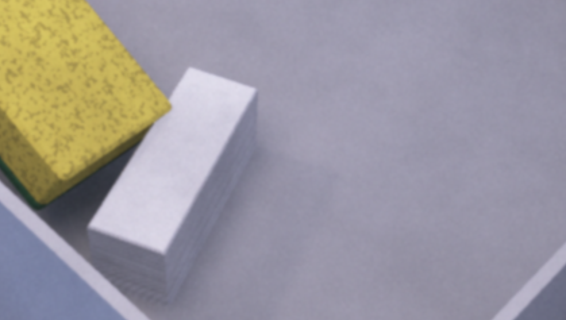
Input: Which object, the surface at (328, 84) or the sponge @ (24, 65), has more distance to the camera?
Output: surface at (328, 84)
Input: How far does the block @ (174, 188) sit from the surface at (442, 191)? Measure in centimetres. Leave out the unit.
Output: 14.2
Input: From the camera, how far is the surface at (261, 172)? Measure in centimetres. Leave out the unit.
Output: 56.9
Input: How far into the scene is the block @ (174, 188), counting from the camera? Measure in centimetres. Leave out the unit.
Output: 50.4
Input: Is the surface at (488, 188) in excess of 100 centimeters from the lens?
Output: nope
